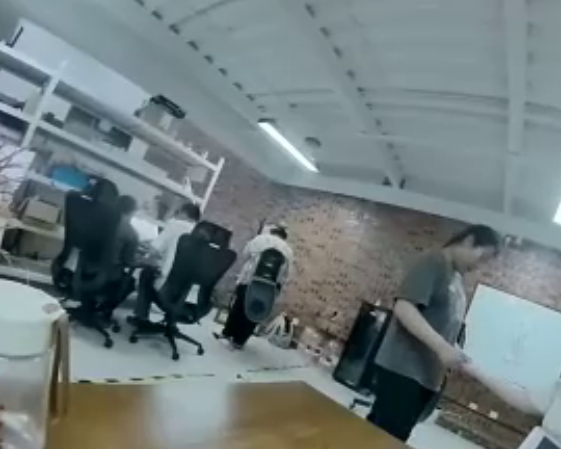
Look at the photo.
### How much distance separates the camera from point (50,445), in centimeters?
About 21.6 cm.

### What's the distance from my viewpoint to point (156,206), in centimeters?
349.9 cm, roughly.

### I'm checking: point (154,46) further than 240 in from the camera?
No.

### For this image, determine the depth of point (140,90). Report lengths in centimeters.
Close to 345.0 cm.

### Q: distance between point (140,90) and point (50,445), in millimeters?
Straight line: 3895 mm.

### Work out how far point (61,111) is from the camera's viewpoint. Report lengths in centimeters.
The depth is 266.5 cm.

